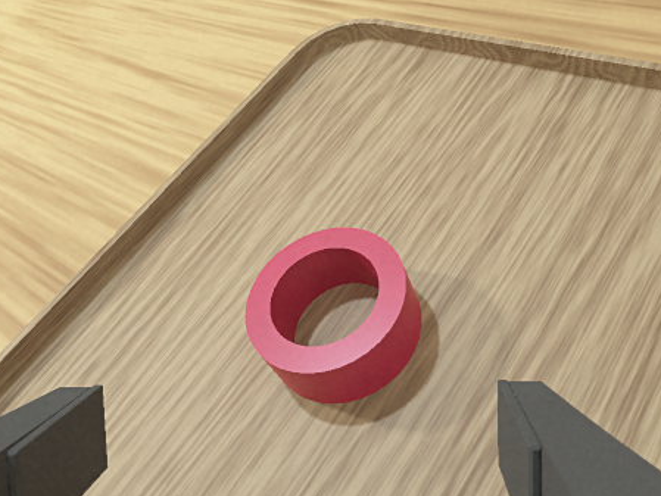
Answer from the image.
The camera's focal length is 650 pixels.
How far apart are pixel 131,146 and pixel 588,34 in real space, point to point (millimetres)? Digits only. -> 199
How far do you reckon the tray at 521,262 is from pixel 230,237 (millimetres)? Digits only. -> 103
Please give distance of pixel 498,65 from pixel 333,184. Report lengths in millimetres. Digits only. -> 79
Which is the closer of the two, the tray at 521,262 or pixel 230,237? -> tray at 521,262
